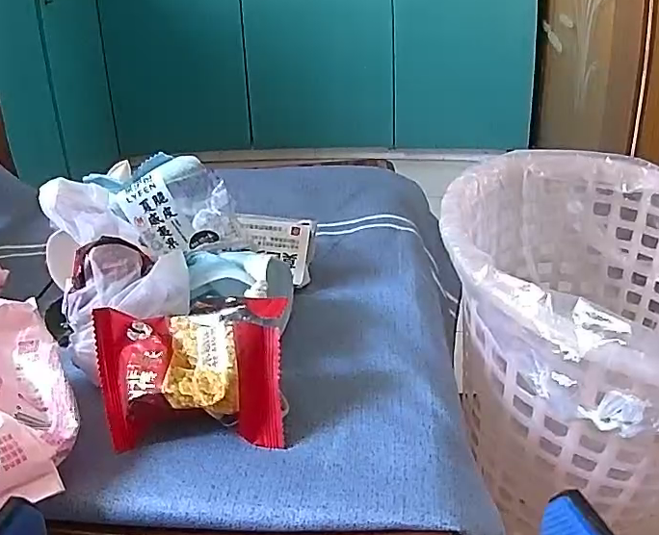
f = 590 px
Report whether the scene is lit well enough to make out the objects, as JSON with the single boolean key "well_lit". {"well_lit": true}
I want the one farther from the camera, the spot at pixel x=341, y=379 or the spot at pixel x=594, y=354. The spot at pixel x=341, y=379
What depth would a depth sensor at the camera report for the white lattice basket located at x=644, y=343? ~9.2 inches
Where along the depth axis is the red noodle packet located at x=191, y=371, counting from the camera? ~10.2 inches
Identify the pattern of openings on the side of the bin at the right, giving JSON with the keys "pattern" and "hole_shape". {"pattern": "grid", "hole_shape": "roughly square"}
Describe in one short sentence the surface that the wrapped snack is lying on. The snack is lying on a surface covered with blue fabric.
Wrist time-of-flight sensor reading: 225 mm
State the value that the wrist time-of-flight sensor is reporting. 225 mm
how far away is the spot located at x=364, y=400 from the camera in this shot ~11.2 inches
